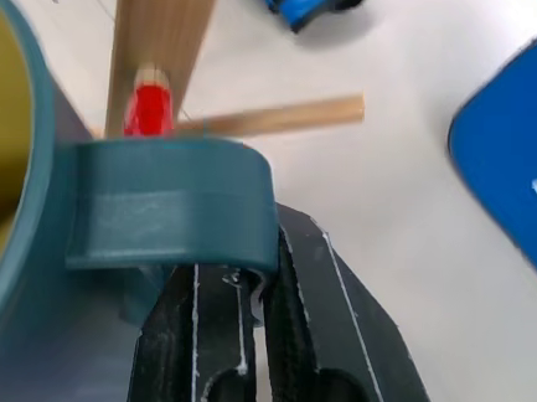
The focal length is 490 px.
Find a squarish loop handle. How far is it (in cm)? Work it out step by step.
Location: (169, 204)
Endpoints: (171, 264), (173, 139)
Apparent span = √((173 − 171)² + (264 − 139)²) = 125 px
True span ≈ 1.7 cm
Distance = focal length × true span ÷ apparent span = 490 × 1.7 ÷ 125 = 6.7 cm
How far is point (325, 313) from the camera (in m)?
0.064
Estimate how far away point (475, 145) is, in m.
0.292
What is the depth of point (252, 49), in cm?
32.1
